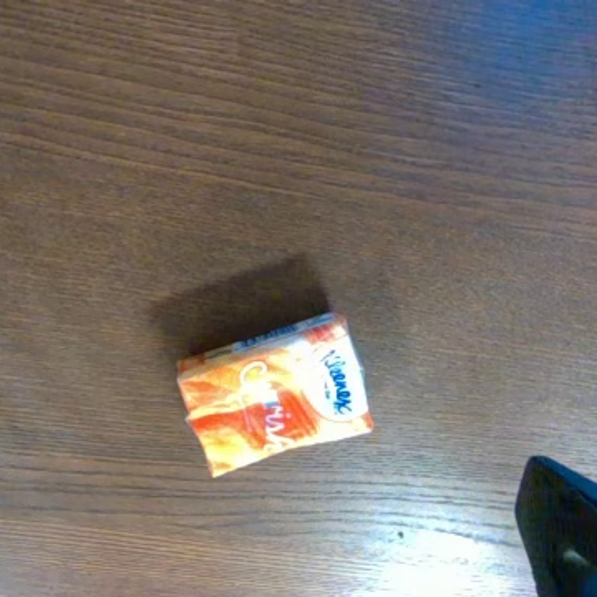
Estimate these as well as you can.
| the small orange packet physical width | 5.0 centimeters |
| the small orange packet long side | 7.7 centimeters |
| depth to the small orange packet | 22.7 centimeters |
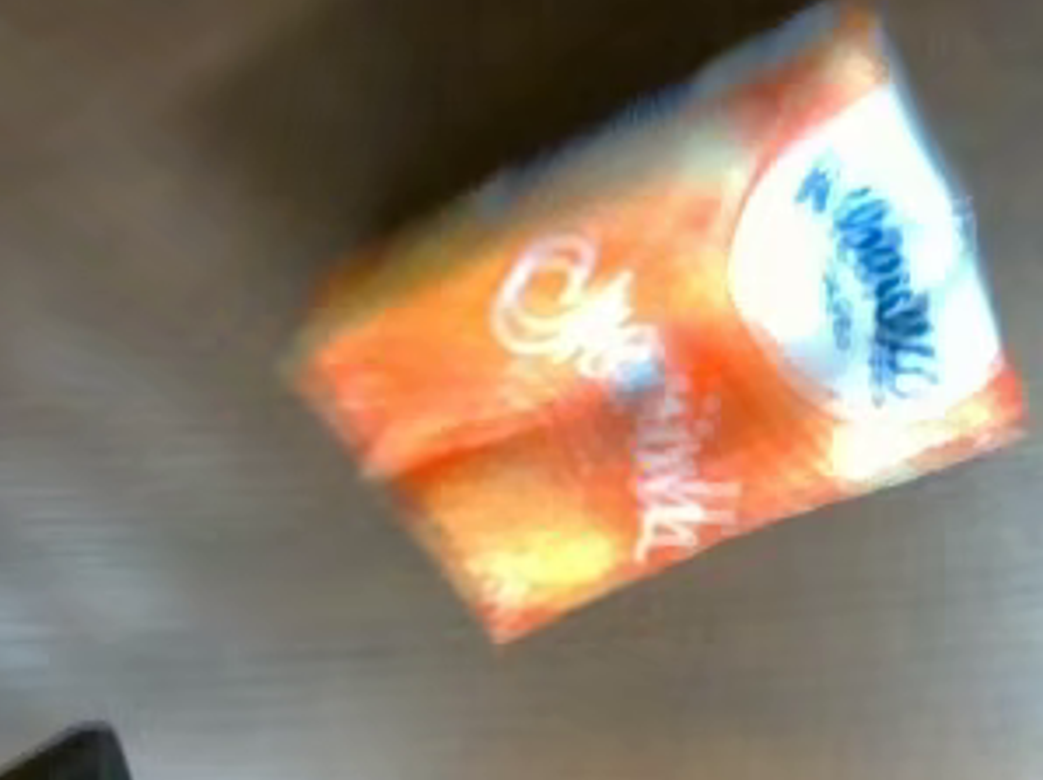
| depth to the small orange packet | 13.2 centimeters |
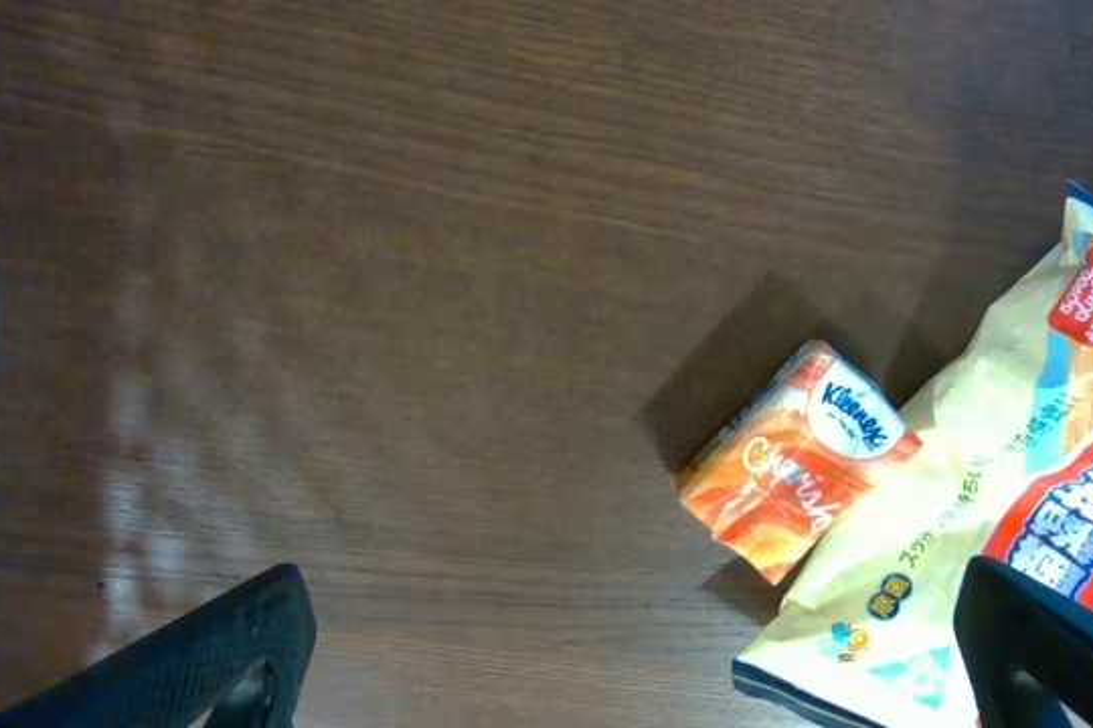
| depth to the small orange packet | 22.8 centimeters |
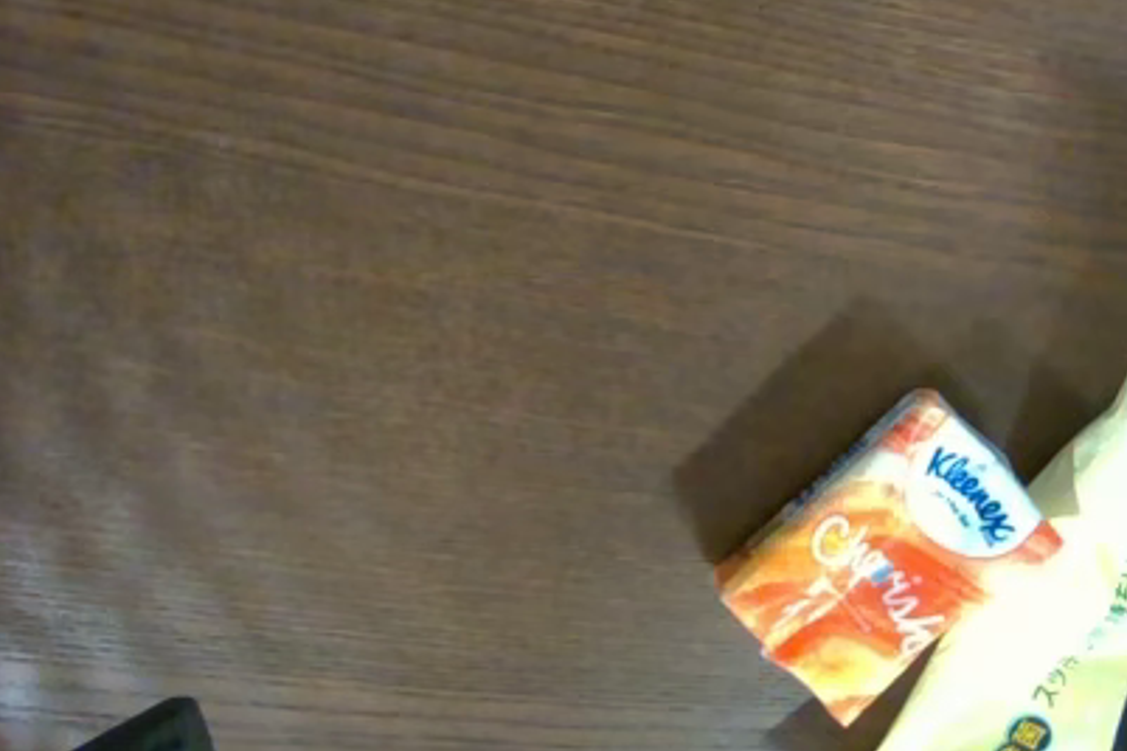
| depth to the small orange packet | 22.7 centimeters |
